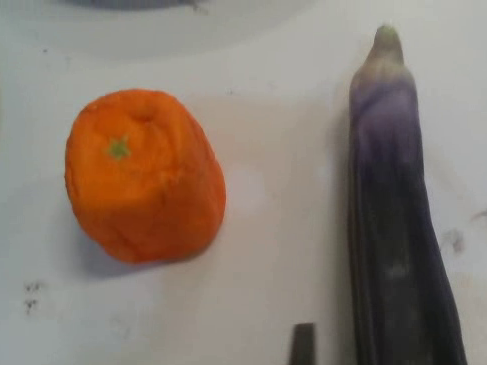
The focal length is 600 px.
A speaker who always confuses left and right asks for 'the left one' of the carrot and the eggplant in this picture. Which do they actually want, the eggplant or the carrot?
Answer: the eggplant
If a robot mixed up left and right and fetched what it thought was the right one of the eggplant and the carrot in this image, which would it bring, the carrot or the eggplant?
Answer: the carrot
